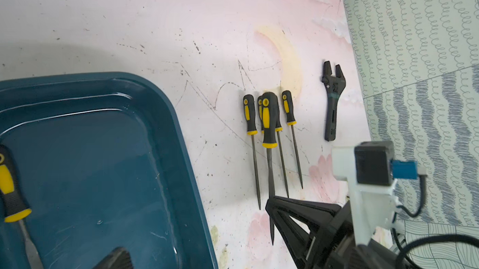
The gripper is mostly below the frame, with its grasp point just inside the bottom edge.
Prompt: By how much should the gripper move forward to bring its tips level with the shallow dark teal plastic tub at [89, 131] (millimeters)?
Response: 154 millimeters

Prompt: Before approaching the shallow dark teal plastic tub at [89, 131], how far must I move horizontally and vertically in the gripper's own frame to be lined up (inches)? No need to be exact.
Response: 6 inches to the left; 1 inch down

